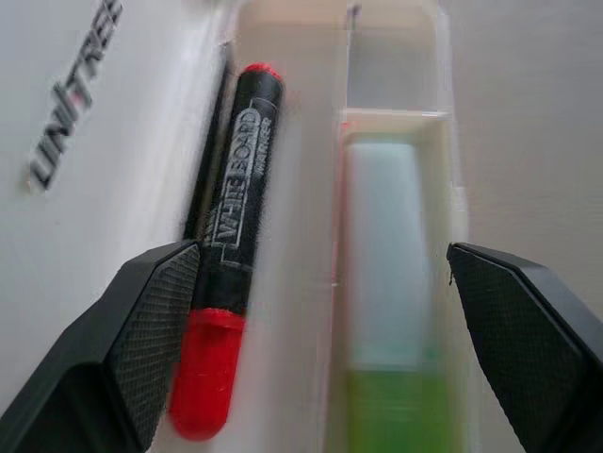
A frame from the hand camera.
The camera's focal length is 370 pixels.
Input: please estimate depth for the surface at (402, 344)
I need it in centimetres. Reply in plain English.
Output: Approximately 9.8 centimetres.
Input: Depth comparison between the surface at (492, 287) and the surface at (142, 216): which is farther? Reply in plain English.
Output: the surface at (142, 216)
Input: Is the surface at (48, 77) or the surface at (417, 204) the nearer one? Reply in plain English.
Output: The surface at (48, 77) is nearer the lens.
